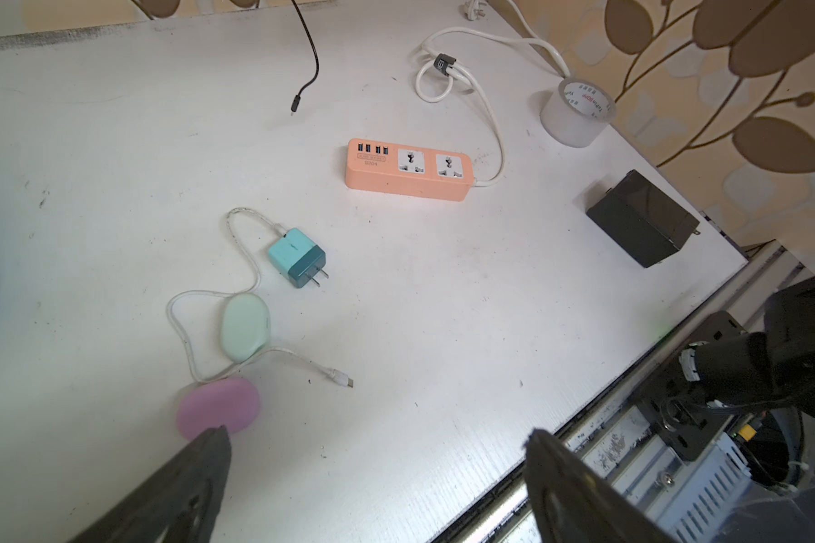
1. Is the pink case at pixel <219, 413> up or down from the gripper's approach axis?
down
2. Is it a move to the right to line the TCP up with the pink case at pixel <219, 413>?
no
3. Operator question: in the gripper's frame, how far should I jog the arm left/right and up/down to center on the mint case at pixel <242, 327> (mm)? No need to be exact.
left by 117, down by 73
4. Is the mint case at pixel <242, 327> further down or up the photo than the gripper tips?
up
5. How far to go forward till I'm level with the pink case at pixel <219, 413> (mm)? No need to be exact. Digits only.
104
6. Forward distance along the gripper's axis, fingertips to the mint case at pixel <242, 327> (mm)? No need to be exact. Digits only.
156
